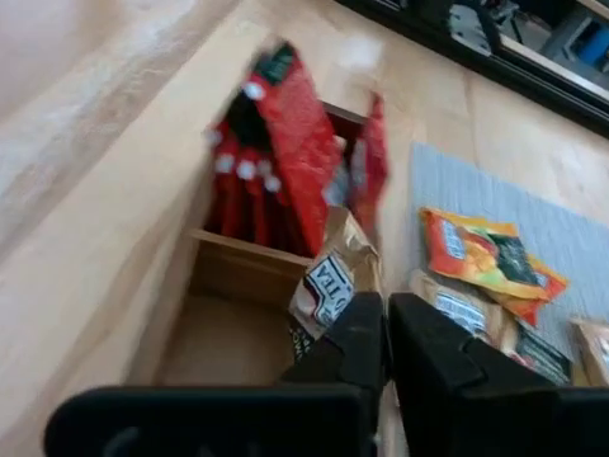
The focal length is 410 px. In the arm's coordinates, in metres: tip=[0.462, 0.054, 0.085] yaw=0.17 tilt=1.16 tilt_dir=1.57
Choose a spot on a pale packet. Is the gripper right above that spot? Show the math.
Pale packet: at (331, 282)
Spot straight below the gripper: (296, 409)
Offset right in the image ≈ -0.012 m (as if seen from straight overhead; perspective puts the point's pixel right of the landing spot)
Offset up in the image ≈ 0.008 m
Image right, in the arm's axes = (cos(yaw), sin(yaw)) = (cos(0.17), sin(0.17)) = (0.986, 0.169)
Image up, in the arm's axes = (-sin(yaw), cos(yaw)) = (-0.169, 0.986)
Move = offset right × image right + offset up × image up = -0.012 × (0.986, 0.169) + 0.008 × (-0.169, 0.986) = (-0.013, 0.006) m
Target = tip + move = (0.462, 0.054) + (-0.013, 0.006) = (0.449, 0.060) m
Distance to move = √((-0.013)² + 0.006²) = 0.014 m
Lined up (within 0.02 m)? 0.014 < 0.02, so yes
